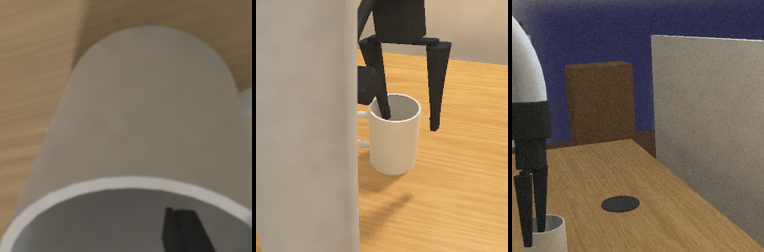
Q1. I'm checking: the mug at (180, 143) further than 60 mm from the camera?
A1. Yes.

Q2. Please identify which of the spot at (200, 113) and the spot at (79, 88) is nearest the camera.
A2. The spot at (200, 113), it seems.

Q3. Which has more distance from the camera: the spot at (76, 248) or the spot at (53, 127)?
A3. The spot at (76, 248), by depth.

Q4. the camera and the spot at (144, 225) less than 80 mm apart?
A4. No.

